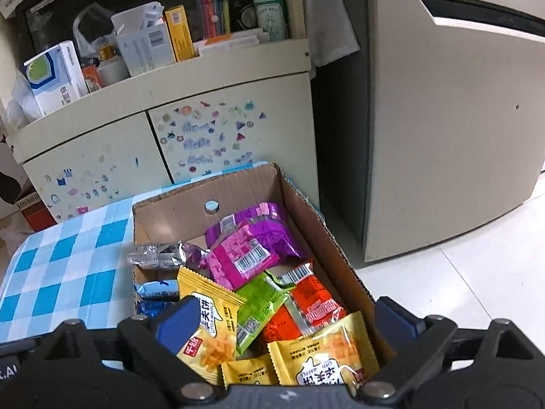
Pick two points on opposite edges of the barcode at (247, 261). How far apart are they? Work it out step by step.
Actual size ≈ 3.3 cm
Opposite edges: (237, 270), (264, 248)
Size in the image = √((264 − 237)² + (270 − 248)²) = 35 px
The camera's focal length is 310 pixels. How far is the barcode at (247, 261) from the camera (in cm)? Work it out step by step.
Depth = focal length × actual size ÷ size in the image = 310 × 3.3 ÷ 35 = 29.2 cm
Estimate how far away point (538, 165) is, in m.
0.630
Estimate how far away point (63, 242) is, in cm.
44.2
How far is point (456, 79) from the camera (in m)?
0.400
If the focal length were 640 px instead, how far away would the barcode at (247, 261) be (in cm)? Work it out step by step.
Depth = focal length × actual size ÷ size in the image = 640 × 3.3 ÷ 35 = 60.3 cm
